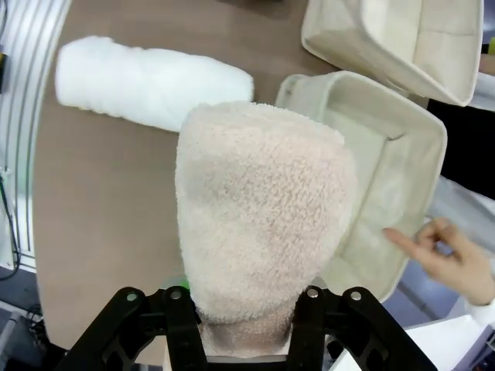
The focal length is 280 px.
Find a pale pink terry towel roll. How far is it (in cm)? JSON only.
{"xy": [265, 177], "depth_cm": 8.2}
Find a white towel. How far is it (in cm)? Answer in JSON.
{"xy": [151, 86], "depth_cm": 25.2}
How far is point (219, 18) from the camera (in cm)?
31.0
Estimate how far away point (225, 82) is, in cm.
26.9
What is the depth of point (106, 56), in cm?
23.5
